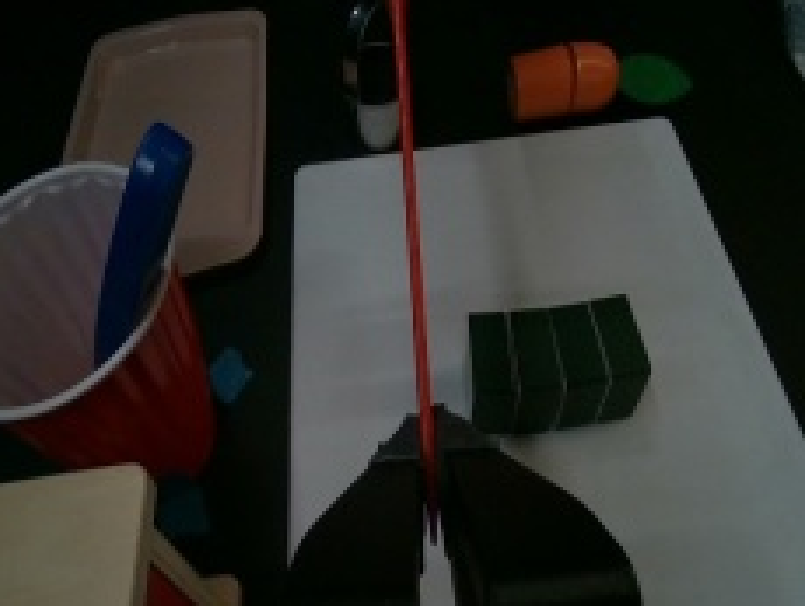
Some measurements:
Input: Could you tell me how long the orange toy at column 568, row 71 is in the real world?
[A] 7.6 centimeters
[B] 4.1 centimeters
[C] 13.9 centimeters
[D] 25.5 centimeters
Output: A
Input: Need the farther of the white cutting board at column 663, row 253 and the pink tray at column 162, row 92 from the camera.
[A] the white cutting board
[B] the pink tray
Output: B
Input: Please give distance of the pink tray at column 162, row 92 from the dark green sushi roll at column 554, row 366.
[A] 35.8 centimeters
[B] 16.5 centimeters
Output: A
